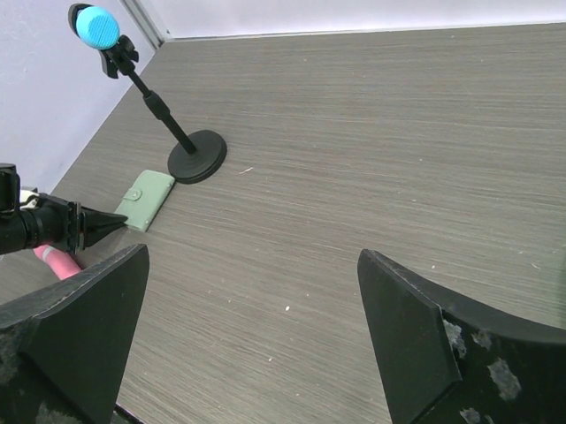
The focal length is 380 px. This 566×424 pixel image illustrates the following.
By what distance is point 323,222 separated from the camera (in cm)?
51.0

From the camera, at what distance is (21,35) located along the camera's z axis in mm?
703

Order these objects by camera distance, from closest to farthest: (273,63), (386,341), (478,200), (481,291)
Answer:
(386,341)
(481,291)
(478,200)
(273,63)

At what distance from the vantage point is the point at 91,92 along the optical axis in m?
0.848

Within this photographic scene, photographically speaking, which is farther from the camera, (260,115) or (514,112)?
(260,115)

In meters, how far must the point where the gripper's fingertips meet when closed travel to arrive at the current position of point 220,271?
0.383

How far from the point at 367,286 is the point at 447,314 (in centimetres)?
5.5

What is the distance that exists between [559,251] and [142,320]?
0.501m

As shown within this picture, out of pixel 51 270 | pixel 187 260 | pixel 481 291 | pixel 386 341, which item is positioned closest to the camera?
pixel 386 341

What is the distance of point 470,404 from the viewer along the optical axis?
74 mm

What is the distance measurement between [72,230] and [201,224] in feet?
0.607

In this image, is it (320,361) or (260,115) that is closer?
(320,361)

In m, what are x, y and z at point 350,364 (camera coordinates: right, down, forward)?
(0.071, 0.161, 0.408)

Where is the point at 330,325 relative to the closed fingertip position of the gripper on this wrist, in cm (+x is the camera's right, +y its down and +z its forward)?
(6.6, 11.1, 28.7)

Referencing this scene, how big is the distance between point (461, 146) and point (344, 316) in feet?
0.875

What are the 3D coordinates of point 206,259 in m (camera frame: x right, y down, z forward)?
(-0.109, 0.067, 0.538)

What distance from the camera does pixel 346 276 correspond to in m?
0.461

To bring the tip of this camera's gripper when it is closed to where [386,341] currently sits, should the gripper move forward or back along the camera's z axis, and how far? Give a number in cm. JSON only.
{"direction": "back", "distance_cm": 2.9}

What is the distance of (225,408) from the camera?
1.386 ft

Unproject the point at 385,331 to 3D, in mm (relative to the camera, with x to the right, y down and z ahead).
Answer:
(32, 37, 121)

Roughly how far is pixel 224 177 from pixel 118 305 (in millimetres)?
504

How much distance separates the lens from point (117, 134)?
2.551 feet

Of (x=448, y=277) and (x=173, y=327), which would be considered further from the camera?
(x=173, y=327)

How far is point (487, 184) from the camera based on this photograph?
46.6cm

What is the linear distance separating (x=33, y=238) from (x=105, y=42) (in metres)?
0.277

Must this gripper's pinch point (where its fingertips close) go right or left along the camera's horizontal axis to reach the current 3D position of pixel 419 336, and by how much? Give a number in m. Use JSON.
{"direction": "right", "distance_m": 0.047}

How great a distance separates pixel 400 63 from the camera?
616 mm
